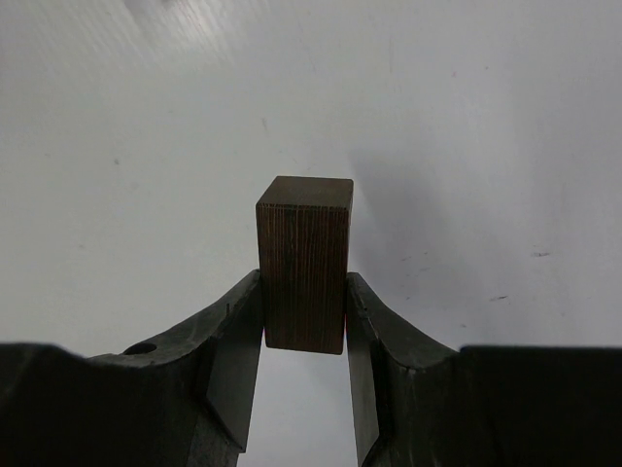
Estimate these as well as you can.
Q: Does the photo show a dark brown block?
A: yes
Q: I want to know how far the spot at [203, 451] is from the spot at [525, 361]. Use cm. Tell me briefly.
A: approx 7 centimeters
